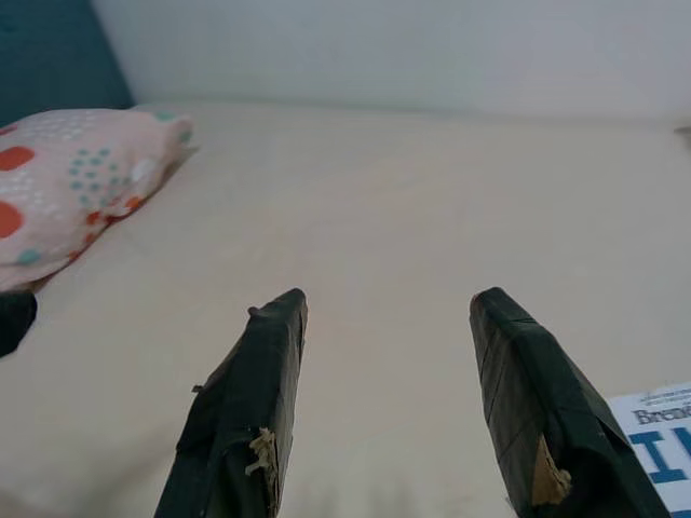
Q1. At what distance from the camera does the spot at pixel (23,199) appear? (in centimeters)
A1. 59.2

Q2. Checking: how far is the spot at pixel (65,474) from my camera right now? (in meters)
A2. 0.400

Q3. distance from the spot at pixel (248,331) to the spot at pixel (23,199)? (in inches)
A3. 26.2

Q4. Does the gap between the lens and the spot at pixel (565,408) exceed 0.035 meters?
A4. yes

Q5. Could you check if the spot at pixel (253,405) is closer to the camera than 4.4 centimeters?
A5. no

